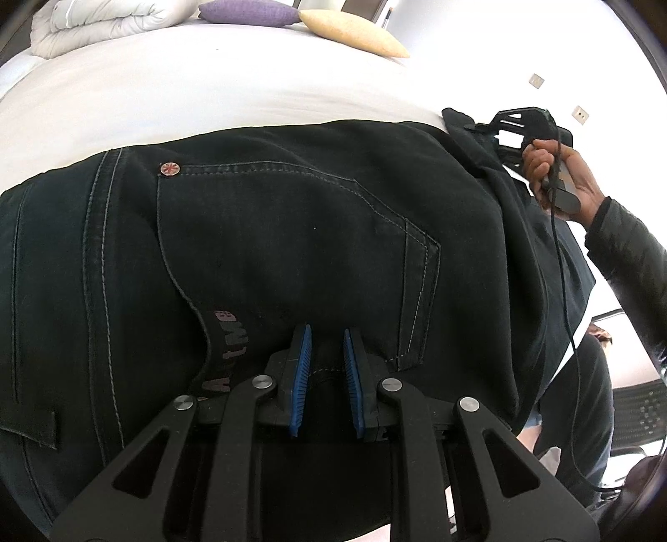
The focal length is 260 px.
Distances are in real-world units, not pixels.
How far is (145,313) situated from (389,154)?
17.7 cm

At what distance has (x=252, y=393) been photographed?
0.07 m

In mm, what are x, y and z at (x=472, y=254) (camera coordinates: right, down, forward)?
(96, -9, 143)

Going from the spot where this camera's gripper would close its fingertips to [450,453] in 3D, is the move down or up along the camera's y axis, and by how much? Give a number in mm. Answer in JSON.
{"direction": "down", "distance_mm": 21}

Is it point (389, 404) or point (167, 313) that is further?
point (167, 313)

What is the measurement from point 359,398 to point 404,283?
0.08 meters

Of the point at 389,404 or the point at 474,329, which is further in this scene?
the point at 474,329

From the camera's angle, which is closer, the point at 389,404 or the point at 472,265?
the point at 389,404

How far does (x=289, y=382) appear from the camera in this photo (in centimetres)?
8.0

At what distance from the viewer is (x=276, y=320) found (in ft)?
0.38

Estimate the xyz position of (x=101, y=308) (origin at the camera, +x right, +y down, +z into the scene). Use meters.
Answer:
(-0.089, 0.016, 0.075)

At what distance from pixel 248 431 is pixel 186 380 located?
5.9 cm

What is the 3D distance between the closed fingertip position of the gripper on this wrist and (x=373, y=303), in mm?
33

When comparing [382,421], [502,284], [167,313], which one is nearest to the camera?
[382,421]

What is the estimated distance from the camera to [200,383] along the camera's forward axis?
0.10 m

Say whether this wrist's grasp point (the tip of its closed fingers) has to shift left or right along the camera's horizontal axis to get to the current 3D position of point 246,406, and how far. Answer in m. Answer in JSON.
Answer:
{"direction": "left", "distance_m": 0.022}

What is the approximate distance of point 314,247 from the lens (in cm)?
12.6

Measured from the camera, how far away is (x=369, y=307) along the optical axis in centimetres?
13.0

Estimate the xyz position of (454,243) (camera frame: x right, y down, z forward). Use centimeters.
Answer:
(8.4, -1.6, 14.5)

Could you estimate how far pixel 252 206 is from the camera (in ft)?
0.39

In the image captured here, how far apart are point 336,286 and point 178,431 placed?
0.10 metres

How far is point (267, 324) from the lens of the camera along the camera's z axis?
11.5 cm

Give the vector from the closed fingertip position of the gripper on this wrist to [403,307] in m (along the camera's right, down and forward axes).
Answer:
(0.046, -0.014, 0.004)

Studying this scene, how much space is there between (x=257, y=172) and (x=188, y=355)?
97 millimetres

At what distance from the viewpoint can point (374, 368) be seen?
0.298ft

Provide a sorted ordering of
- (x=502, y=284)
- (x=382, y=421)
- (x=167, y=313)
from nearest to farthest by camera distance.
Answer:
(x=382, y=421) < (x=167, y=313) < (x=502, y=284)

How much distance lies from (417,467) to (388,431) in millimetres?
23
